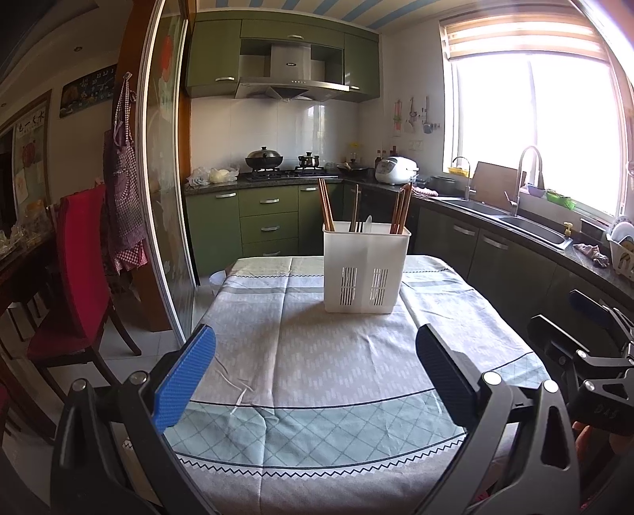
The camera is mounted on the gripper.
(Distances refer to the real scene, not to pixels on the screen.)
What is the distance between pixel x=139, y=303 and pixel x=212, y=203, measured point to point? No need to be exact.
1.0 m
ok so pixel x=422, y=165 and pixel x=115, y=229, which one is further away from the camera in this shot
pixel x=422, y=165
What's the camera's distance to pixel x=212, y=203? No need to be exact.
1.7 m
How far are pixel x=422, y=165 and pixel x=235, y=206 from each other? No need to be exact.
1.5 m
